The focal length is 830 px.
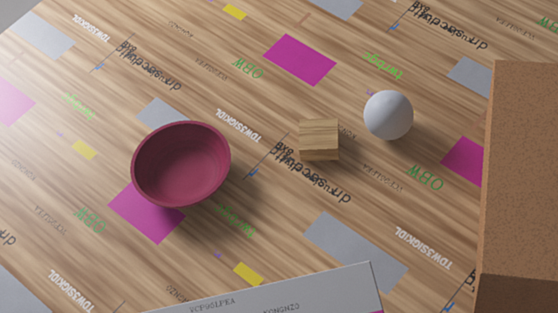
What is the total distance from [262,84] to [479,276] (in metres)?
0.275

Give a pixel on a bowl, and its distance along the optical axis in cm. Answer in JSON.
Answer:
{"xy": [180, 164], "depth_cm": 67.9}

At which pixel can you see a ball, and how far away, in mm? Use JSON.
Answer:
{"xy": [389, 115], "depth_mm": 639}

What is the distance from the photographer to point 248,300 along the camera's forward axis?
0.527m

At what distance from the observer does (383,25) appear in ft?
2.418

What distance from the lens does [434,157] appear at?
2.150 ft

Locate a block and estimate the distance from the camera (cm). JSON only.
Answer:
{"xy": [319, 139], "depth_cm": 65.9}

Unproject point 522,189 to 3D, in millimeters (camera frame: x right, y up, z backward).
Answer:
(161, -22, -544)

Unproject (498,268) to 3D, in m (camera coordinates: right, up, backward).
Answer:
(0.138, -0.070, -0.516)

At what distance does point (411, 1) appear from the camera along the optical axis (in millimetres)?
748

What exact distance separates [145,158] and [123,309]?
0.125 metres

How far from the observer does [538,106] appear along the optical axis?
0.578 meters

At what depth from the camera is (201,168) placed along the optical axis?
67.4cm

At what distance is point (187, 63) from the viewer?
2.435ft

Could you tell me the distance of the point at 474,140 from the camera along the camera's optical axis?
0.659 m
